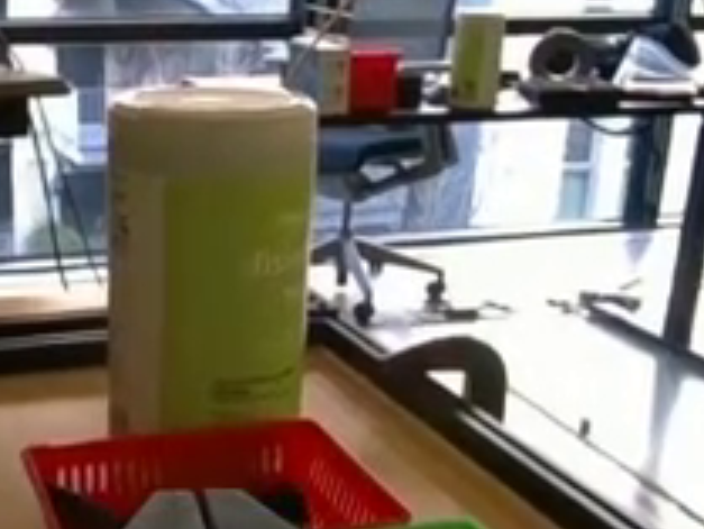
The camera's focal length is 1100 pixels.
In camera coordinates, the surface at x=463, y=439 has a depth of 0.685 m.
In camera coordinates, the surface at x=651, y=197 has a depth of 4.348 m.
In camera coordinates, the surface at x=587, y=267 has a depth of 4.046 m.
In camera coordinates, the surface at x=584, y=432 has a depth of 2.893 m.
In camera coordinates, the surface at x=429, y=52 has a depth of 3.719 m.
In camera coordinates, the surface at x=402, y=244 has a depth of 3.956 m.
